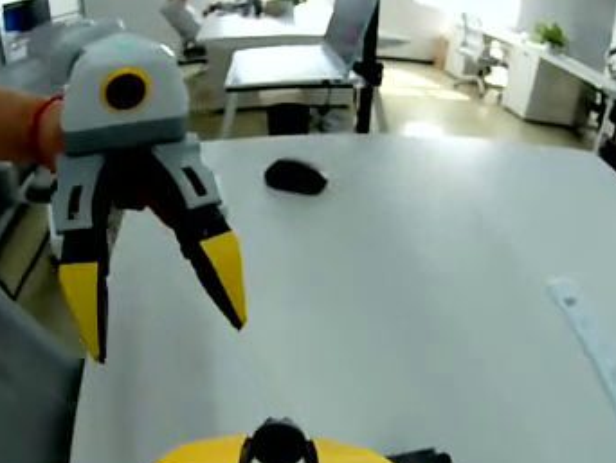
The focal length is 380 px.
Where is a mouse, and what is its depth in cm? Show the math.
Location: (294, 175)
Endpoints: (265, 170), (327, 182)
Apparent size = √((327 − 265)² + (182 − 170)²) = 63 px
Real size ≈ 9.7 cm
Depth = focal length × real size ÷ apparent size = 380 × 9.7 ÷ 63 = 58.5 cm
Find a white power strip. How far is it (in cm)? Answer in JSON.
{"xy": [582, 317], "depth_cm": 37.9}
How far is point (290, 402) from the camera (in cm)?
32.7
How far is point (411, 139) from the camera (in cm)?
72.6
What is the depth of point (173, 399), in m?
0.328
